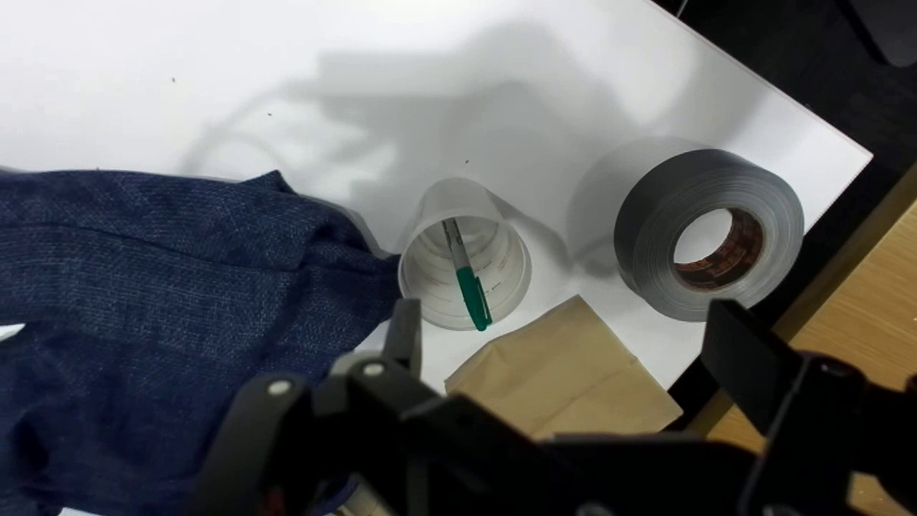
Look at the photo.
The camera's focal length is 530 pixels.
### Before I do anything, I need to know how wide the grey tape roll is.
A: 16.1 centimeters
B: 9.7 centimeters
A: 16.1 centimeters

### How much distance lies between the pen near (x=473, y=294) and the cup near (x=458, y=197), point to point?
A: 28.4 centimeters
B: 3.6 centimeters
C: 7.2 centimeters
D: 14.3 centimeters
C: 7.2 centimeters

